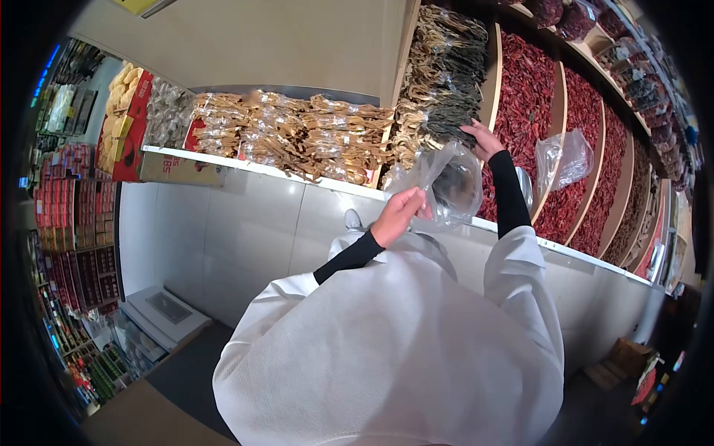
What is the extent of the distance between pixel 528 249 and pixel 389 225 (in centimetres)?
25.8

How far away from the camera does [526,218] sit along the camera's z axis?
37.4 centimetres

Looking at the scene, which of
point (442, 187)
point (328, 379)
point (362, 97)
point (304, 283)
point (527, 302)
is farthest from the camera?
point (442, 187)

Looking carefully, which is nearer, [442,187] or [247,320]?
[247,320]

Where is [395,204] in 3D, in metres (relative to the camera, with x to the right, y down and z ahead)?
(0.055, -0.031, 0.377)

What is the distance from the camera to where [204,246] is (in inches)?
65.17

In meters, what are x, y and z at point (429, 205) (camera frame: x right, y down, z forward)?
(0.116, -0.031, 0.388)

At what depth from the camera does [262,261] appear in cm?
165.8

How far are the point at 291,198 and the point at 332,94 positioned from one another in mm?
1119

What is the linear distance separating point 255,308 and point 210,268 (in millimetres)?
1805

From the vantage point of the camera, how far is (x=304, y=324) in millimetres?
258

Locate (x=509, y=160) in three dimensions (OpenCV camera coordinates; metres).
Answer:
(0.319, -0.134, 0.410)

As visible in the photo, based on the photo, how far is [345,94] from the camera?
1.644ft

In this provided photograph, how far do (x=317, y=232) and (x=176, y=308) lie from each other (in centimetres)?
178.1

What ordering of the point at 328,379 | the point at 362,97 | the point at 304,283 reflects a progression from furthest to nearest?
the point at 362,97, the point at 304,283, the point at 328,379

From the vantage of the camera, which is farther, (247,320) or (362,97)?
(362,97)

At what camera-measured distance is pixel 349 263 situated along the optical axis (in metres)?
0.420

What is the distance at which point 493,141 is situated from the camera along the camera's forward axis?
42.6 centimetres

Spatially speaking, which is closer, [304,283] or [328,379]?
[328,379]

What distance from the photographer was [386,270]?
1.266 feet

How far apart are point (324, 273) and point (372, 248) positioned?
10.1cm

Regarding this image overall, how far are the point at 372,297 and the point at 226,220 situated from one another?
1726mm

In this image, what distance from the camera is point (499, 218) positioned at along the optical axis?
418 millimetres
